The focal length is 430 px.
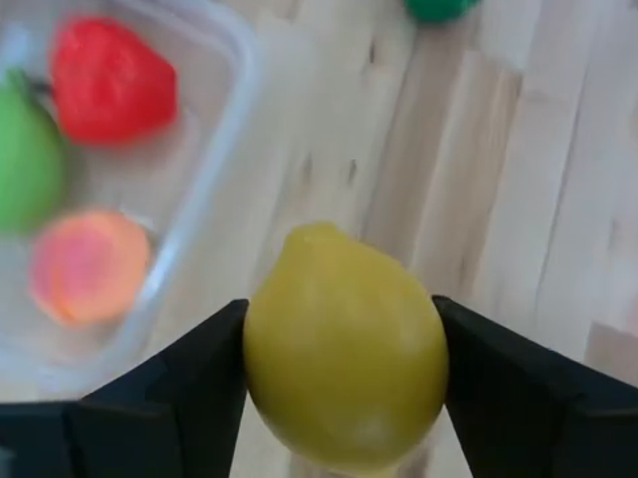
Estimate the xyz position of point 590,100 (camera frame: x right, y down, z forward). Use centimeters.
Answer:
(18.8, -9.6, 30.6)

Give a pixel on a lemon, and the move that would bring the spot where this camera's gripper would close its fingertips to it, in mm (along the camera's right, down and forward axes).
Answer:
[343, 348], offset (0, 0, -31)

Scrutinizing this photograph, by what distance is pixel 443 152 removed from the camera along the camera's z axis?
0.909ft

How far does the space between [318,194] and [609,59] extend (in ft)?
0.774

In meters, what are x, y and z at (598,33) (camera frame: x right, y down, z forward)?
(0.197, -0.145, 0.313)

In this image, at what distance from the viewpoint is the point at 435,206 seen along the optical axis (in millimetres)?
272

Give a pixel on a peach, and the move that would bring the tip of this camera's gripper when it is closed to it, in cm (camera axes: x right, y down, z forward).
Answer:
(89,266), offset (-10.4, -0.8, 7.2)

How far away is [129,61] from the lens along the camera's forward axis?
190 mm

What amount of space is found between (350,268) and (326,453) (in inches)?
1.41

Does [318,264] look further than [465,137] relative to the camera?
No

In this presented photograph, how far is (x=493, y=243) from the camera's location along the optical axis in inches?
10.96

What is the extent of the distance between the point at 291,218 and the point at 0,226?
14.3cm

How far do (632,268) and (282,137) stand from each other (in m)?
0.250

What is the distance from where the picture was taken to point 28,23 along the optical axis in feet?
0.751

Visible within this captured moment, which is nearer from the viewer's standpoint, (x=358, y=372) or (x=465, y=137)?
(x=358, y=372)

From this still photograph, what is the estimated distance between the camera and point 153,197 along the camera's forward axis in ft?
0.771

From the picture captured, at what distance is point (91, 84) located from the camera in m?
0.183

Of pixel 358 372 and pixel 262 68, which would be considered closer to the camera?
pixel 358 372

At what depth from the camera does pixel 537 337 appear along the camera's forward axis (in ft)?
0.913
